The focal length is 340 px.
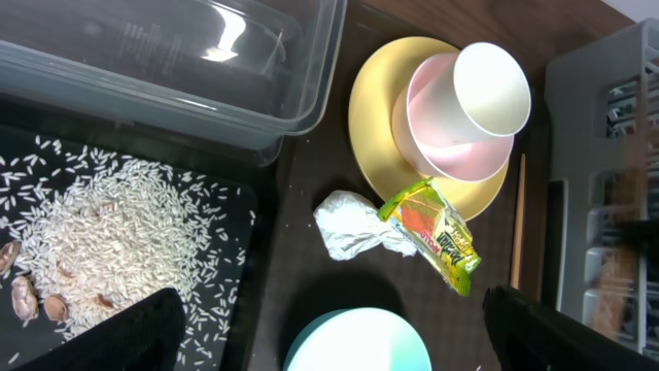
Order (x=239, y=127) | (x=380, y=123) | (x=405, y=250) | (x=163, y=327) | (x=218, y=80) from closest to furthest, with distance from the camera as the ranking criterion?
(x=163, y=327), (x=239, y=127), (x=218, y=80), (x=405, y=250), (x=380, y=123)

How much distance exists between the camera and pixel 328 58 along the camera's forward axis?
0.637 feet

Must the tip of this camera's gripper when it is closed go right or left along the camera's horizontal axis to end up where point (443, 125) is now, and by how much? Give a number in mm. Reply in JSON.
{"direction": "right", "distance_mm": 90}

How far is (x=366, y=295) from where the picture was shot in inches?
11.57

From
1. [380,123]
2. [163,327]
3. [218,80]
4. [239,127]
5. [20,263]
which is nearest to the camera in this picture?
[163,327]

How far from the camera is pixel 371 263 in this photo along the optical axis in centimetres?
29.9

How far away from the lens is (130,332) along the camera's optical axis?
0.07 meters

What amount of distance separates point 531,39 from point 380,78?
0.799ft

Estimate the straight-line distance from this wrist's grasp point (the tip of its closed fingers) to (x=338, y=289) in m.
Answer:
0.20

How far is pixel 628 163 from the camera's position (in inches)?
12.33

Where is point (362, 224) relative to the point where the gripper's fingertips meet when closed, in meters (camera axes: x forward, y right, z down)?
(0.174, 0.026, -0.003)

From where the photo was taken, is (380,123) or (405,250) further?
(380,123)

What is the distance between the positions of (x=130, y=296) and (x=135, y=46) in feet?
0.60

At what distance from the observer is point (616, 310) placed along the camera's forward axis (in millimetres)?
290

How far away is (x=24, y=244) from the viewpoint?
0.704 feet

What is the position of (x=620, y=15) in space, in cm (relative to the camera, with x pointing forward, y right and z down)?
(49.7, 43.2, -25.5)

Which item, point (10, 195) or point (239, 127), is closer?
point (239, 127)

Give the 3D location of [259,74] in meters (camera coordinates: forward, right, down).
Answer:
(0.283, -0.061, -0.095)

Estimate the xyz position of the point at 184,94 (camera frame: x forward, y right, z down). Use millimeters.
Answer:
(168, -75, -47)

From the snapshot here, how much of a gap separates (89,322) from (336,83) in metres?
0.26

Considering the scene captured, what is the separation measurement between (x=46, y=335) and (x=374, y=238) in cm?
23.2

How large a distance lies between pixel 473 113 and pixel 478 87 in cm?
2.4

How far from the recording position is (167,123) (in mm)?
222

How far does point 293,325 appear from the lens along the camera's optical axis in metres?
0.27

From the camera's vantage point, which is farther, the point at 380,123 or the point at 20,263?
the point at 380,123

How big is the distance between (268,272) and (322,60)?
0.16 metres

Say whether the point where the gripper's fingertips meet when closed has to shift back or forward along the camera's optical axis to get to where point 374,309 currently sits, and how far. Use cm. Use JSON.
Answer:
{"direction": "forward", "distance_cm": 15.4}
